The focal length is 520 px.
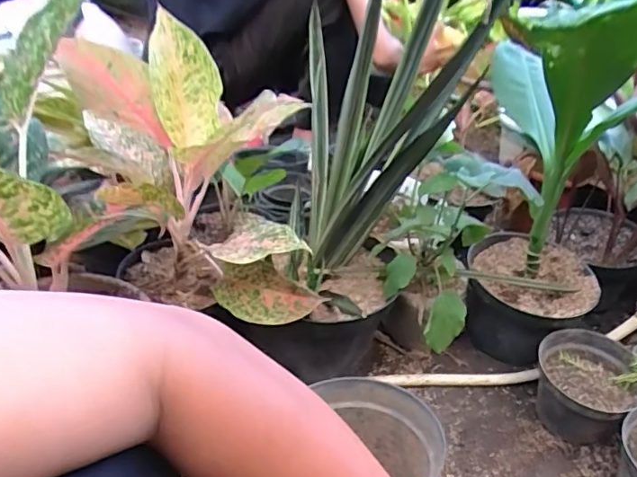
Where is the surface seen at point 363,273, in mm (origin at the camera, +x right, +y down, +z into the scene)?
(76, 59, 842)

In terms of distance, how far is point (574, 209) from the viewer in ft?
3.399

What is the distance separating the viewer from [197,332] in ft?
0.937

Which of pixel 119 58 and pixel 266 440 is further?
pixel 119 58

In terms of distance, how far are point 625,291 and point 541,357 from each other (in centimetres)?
32.8

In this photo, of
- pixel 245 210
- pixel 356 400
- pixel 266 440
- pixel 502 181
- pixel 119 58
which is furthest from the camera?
pixel 245 210

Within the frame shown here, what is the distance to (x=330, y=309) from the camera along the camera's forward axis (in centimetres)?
76.3

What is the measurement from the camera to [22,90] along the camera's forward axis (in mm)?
581

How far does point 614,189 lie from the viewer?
0.897m

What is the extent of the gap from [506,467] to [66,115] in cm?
85.4

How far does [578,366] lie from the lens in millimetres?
780

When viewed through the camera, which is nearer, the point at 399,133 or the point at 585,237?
the point at 399,133

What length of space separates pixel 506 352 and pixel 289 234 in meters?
0.476

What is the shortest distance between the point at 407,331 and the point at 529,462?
0.303 metres

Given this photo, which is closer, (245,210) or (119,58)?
(119,58)

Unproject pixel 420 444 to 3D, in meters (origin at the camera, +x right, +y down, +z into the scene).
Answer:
(0.112, 0.227, 0.541)

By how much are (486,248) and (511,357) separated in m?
0.212

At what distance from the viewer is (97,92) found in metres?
0.710

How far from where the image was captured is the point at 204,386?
0.261 meters

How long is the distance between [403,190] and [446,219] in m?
0.279

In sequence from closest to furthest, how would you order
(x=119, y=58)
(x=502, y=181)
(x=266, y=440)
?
1. (x=266, y=440)
2. (x=502, y=181)
3. (x=119, y=58)

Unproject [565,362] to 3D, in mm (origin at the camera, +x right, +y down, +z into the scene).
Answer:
(414, 207, 802)

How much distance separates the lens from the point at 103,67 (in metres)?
0.746
